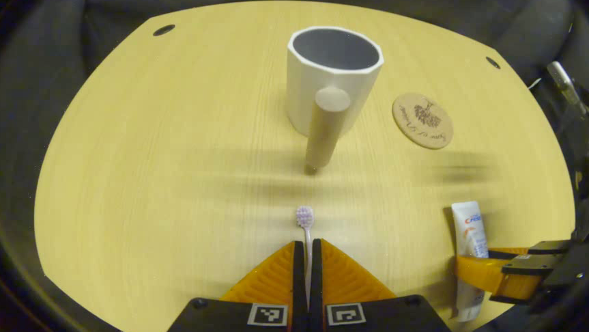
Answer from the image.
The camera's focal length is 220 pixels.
pixel (130,223)/pixel (331,114) closer to camera:
pixel (331,114)
farther from lens, pixel (292,298) or pixel (235,38):
pixel (235,38)
pixel (157,41) observed depth:
34.3 cm
pixel (235,38) distance from pixel (331,114):
33.4 cm
